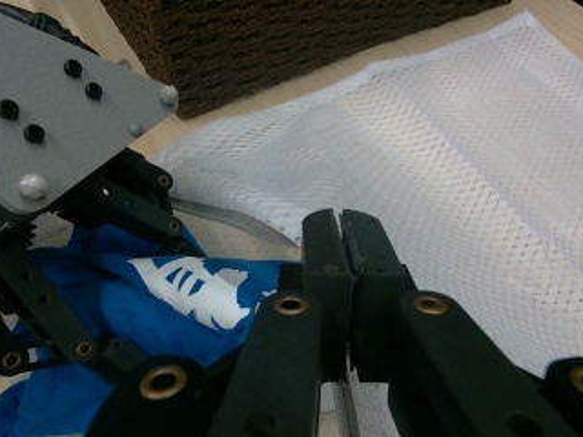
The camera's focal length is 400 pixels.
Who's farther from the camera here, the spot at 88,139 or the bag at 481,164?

the bag at 481,164

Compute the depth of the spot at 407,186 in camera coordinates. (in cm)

27.3 centimeters

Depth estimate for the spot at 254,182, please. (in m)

0.263 meters

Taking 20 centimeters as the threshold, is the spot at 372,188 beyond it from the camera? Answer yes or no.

yes

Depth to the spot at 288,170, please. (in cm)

28.0 centimeters

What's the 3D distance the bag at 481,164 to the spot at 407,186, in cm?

6.2 centimeters

